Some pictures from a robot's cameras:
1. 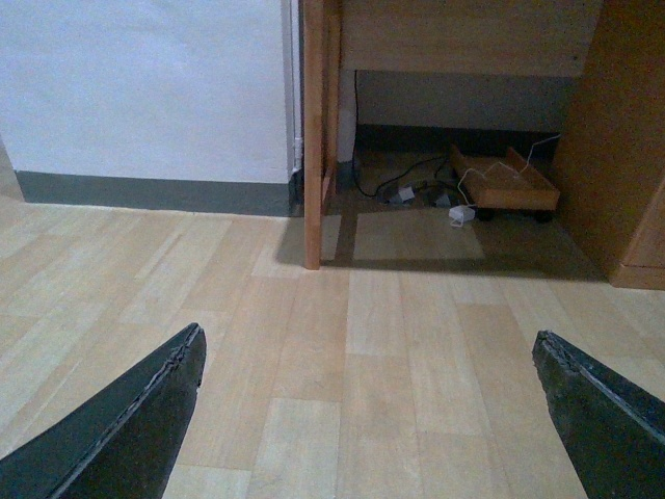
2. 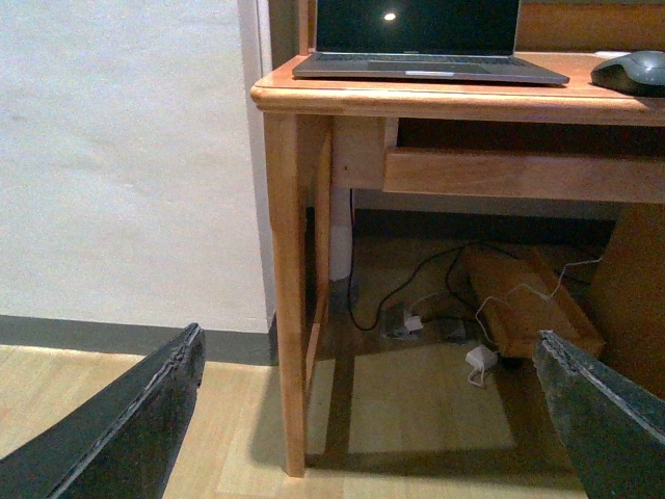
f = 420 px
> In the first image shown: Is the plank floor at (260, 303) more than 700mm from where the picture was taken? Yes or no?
yes
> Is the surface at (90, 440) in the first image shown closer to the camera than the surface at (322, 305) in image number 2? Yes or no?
yes
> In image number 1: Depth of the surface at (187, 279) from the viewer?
roughly 1009mm
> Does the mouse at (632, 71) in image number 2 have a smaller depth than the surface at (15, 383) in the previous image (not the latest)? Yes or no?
yes
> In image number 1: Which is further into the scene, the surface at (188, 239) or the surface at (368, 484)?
the surface at (188, 239)
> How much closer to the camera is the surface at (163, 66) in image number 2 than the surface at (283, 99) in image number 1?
362mm
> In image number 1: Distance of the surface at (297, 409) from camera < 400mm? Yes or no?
no
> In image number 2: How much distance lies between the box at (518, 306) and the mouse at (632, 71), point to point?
roughly 820mm
